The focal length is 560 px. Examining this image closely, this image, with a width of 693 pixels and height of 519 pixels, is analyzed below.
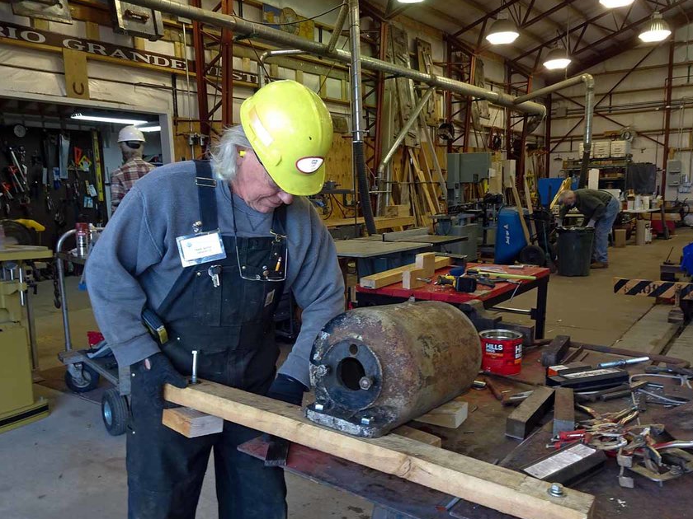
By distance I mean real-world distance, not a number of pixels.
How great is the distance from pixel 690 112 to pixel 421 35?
8.50 metres

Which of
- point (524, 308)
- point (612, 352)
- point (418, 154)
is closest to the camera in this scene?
point (612, 352)

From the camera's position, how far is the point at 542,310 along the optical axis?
3.65 m

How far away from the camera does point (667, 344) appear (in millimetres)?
4522

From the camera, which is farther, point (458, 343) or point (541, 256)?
point (541, 256)

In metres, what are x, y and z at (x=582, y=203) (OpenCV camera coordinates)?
(3.24, -0.77, 7.63)

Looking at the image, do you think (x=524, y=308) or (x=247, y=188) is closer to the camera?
(x=247, y=188)

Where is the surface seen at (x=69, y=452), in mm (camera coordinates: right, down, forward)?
(-1390, 974, 2803)

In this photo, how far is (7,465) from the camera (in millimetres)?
2674

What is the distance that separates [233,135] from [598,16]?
14.3 meters

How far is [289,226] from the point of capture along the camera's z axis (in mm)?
1544

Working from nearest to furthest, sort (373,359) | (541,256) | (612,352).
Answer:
(373,359) → (612,352) → (541,256)

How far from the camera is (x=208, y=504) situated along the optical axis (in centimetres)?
233

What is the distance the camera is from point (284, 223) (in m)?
1.54

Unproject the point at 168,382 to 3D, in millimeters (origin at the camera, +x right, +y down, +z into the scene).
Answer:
(-432, 300, 1356)

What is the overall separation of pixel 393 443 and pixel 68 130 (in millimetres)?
8131

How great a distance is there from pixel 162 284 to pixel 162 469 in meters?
0.48

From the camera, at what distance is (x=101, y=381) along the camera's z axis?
379 centimetres

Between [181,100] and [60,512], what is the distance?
5878 millimetres

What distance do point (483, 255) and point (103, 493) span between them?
7.50 metres

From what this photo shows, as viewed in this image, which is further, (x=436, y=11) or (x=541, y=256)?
(x=436, y=11)

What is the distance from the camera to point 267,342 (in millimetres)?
1623

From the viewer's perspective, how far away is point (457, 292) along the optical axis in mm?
2888
